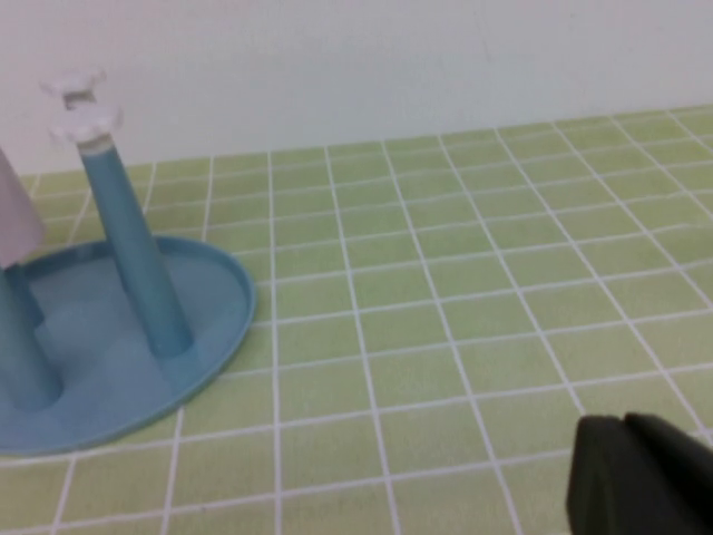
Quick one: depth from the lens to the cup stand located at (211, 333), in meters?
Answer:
Maybe 0.402 m.
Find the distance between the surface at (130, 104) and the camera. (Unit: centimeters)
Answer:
Roughly 57.2 cm from the viewpoint.
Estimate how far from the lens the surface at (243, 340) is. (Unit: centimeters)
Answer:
I'd estimate 38.6 cm.
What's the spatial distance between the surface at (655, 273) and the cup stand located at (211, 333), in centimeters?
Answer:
I get 27.9 cm.
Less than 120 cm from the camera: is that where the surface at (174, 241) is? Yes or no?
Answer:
Yes.
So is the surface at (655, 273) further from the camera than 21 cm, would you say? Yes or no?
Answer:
Yes.
